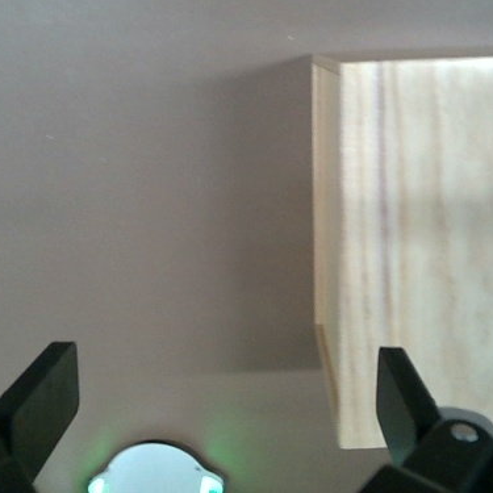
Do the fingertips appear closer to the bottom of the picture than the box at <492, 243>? Yes.
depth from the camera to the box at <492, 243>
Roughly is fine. I'd estimate 41 cm.
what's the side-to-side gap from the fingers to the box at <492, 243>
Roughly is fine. Roughly 20 cm to the right.
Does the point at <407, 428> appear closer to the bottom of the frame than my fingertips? Yes.
